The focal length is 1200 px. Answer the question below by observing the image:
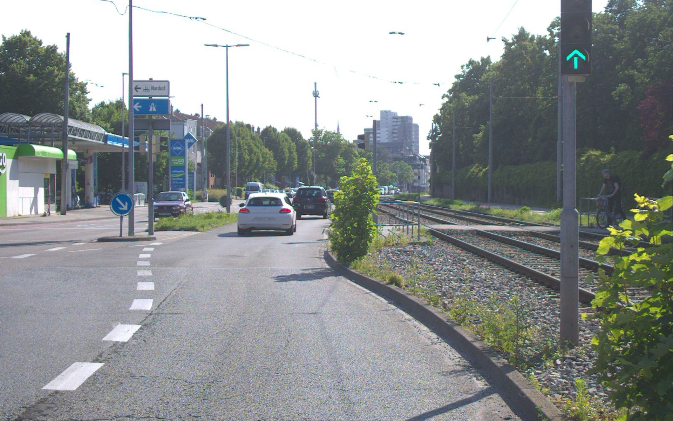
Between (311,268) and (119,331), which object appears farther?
(311,268)

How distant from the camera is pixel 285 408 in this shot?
8417 millimetres

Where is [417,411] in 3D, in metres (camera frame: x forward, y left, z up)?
(8.43, -0.59, -1.43)

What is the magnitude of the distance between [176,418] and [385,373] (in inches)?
99.0

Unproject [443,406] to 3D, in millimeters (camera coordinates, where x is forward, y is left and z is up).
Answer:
(8670, -789, -1432)

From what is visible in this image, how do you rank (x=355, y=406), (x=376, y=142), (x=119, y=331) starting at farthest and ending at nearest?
1. (x=376, y=142)
2. (x=119, y=331)
3. (x=355, y=406)

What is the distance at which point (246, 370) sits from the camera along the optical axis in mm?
10183

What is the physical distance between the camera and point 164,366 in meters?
10.5

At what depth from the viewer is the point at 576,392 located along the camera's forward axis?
878cm

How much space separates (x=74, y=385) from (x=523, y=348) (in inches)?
144

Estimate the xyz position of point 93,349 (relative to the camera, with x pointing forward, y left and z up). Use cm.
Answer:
(1130, 227, -134)

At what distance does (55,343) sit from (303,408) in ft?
13.4

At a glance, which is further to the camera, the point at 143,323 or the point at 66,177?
the point at 66,177

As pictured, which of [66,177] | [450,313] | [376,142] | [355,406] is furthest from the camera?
[66,177]

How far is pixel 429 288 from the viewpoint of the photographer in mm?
17482

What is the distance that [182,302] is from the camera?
1606cm

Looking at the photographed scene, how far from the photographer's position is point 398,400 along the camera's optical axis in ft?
29.2

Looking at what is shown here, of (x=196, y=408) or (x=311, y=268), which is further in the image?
(x=311, y=268)

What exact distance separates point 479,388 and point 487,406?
857 millimetres

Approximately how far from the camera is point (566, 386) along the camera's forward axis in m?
9.08

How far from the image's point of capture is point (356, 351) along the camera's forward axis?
11.5 m

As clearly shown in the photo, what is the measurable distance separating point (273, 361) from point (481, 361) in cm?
184

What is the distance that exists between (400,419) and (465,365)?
2623 mm
